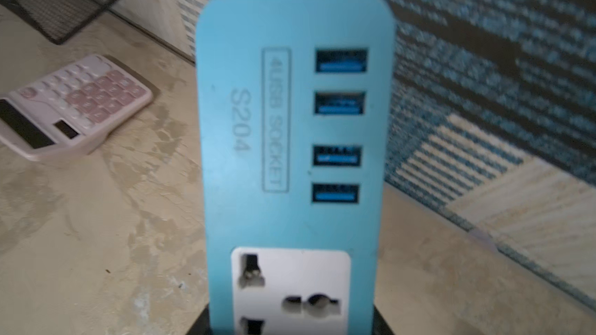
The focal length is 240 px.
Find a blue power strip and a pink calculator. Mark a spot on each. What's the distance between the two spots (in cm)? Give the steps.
Blue power strip: at (295, 52), depth ≈ 5.4 cm
Pink calculator: at (52, 119), depth ≈ 27.0 cm
Gap across the image ≈ 27.6 cm
Depth gap = 27.0 - 5.4 = 21.6 cm
Distance = √(gap across the image² + depth gap²) = √(27.6² + 21.6²) = 35.0 cm
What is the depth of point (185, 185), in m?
0.275
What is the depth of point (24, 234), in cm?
24.4
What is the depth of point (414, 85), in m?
0.203
